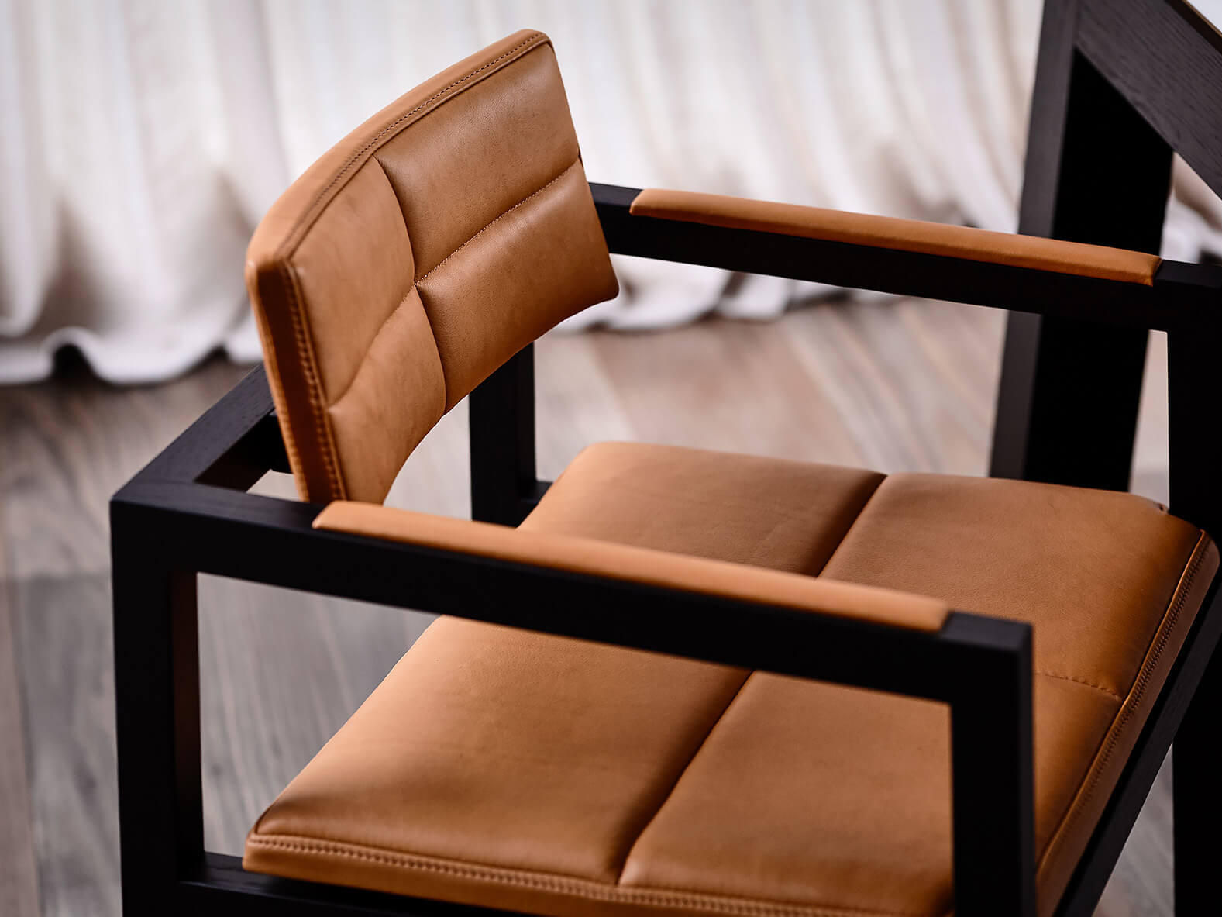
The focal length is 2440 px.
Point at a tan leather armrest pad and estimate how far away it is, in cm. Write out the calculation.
Position in the image: (635, 567)
Edges: (321, 514), (944, 615)
Span in pixels = sqrt((944 - 321)**2 + (615 - 514)**2) = 631 px
True span ~ 37.6 cm
Depth = focal length * true span / span in pixels = 2440 * 37.6 / 631 = 145.4 cm
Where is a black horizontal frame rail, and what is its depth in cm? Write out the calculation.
Position in the image: (554, 592)
Edges: (112, 511), (1025, 651)
Span in pixels = sqrt((1025 - 112)**2 + (651 - 511)**2) = 924 px
True span ~ 55.4 cm
Depth = focal length * true span / span in pixels = 2440 * 55.4 / 924 = 146.3 cm
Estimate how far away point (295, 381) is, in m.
1.489
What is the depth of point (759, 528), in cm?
179.4
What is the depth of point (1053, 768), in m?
1.571
